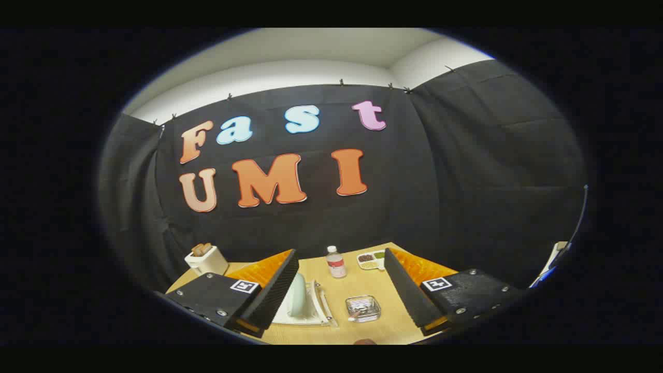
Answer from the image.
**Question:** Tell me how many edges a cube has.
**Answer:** 12 edges

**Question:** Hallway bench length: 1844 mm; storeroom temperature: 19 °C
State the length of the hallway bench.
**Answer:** The hallway bench is 1844 mm long.

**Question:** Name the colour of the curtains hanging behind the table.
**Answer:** Black

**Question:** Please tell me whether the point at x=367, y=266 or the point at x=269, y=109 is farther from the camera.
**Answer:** The point at x=269, y=109

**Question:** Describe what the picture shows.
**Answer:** A fisheye view shows a two-jawed gripper over a wooden table with a bottle, a toaster and other small items, in front of black curtains with colourful letters on them.

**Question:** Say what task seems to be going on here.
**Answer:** Handling tabletop items with a gripper

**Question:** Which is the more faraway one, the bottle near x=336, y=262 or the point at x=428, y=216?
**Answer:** The point at x=428, y=216

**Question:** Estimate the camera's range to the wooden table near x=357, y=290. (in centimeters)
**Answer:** 49 cm

